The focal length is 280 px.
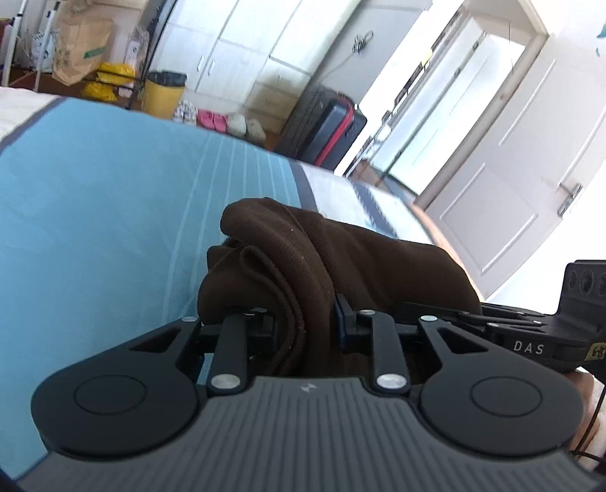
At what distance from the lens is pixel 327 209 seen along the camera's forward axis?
47.4 cm

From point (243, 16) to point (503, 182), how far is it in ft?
6.172

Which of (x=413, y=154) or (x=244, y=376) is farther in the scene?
(x=413, y=154)

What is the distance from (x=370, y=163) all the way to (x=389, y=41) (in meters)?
1.763

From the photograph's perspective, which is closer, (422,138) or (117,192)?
(117,192)

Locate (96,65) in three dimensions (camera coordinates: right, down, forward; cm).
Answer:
(-110.0, -88.4, 96.6)

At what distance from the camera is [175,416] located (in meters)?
0.048

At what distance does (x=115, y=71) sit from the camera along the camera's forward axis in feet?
3.715

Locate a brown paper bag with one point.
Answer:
(81, 49)

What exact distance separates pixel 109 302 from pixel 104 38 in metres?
1.553

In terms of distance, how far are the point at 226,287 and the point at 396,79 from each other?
4.907 ft

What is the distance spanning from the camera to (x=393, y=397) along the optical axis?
0.189 ft

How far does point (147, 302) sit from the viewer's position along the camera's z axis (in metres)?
0.206

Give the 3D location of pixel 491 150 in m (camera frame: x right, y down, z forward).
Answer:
(1.240, -0.567, 1.559)

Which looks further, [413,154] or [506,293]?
[413,154]

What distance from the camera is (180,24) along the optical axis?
115.8 centimetres

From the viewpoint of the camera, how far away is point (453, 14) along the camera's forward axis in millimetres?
1008

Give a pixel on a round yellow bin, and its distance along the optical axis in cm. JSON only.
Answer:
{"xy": [164, 95], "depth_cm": 114.2}

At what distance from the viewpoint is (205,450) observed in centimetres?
4.2
